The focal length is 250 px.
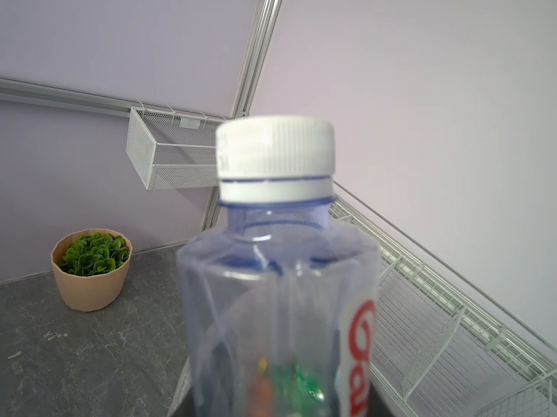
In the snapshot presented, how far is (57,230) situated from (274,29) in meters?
0.694

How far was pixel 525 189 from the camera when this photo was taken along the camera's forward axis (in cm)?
33.1

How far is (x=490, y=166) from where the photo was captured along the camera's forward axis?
13.93 inches

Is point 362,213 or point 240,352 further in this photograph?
point 362,213

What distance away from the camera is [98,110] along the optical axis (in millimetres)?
489

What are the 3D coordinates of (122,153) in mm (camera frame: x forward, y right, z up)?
(593, -369, 124)

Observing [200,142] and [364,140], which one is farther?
[200,142]

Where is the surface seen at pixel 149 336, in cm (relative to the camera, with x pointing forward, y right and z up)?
(56.2, -28.4, -26.5)

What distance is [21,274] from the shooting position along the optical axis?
570 millimetres

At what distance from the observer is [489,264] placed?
36.8 centimetres

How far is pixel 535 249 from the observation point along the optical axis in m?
0.331

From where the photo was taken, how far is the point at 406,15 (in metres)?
0.409

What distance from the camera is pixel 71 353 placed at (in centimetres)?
48.8

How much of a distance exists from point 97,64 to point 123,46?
58 millimetres

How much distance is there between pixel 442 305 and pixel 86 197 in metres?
0.766

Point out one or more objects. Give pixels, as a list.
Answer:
- clear white-capped bottle (279, 296)

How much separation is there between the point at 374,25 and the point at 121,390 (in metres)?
0.783
